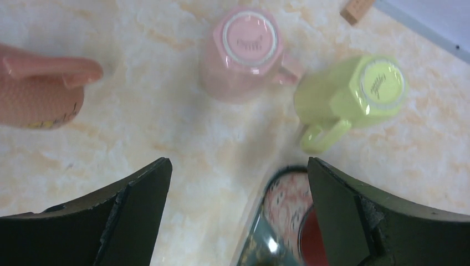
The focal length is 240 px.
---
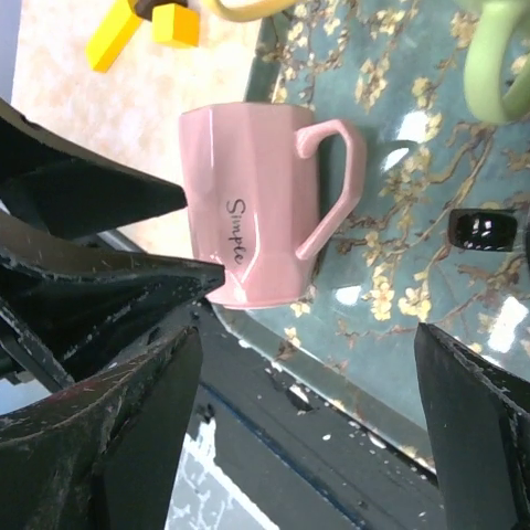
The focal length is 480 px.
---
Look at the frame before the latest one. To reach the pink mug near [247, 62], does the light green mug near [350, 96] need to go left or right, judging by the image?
left

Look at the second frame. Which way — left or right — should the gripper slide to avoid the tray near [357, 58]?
left

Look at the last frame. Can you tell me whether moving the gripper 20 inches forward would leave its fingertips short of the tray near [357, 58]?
no

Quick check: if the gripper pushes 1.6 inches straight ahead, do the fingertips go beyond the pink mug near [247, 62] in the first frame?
no

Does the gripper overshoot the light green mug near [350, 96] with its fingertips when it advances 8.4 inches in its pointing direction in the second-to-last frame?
yes

